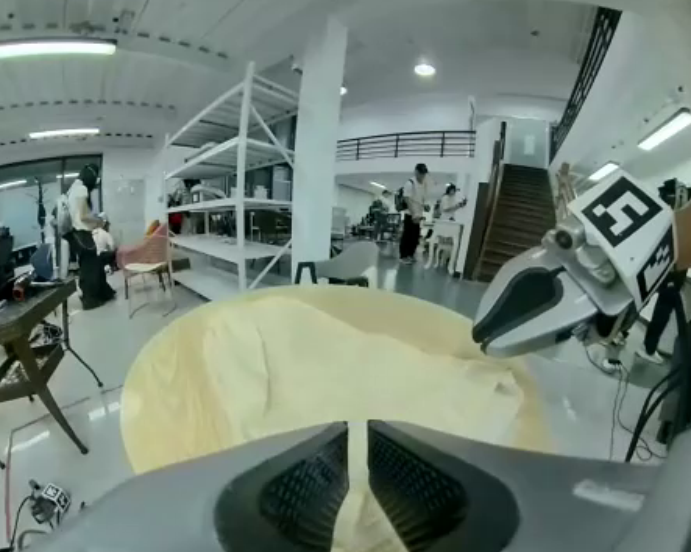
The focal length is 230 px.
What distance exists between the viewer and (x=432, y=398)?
8.21 inches

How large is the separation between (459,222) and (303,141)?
2.440m

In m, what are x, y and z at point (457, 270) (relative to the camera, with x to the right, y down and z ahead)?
(1.641, -0.105, 3.248)

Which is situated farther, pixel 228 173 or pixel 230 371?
pixel 228 173

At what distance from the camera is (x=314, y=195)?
1.826m

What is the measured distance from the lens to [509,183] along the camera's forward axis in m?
4.340

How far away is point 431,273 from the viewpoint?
359.5 centimetres

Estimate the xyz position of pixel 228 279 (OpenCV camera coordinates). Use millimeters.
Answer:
(-1417, 25, 2687)

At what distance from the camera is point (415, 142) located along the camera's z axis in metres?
6.425

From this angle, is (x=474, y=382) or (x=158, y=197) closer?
(x=474, y=382)

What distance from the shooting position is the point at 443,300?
2.452 m

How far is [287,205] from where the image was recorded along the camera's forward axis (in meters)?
1.947

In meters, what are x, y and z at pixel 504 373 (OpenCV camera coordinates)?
(0.187, 0.110, 0.227)

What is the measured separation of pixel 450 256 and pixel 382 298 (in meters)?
3.314

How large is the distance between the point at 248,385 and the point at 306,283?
4.488ft

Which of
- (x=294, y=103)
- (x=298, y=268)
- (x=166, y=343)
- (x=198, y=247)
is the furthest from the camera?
(x=198, y=247)

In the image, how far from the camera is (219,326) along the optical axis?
0.311 meters

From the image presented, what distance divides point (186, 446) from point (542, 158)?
7.399 meters

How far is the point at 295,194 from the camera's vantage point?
186.9 centimetres

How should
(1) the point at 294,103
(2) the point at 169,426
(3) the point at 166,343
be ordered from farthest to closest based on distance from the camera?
(1) the point at 294,103 > (3) the point at 166,343 > (2) the point at 169,426

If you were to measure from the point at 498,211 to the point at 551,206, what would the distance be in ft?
3.863

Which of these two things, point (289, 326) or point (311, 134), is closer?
point (289, 326)

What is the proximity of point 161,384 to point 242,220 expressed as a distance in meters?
1.576
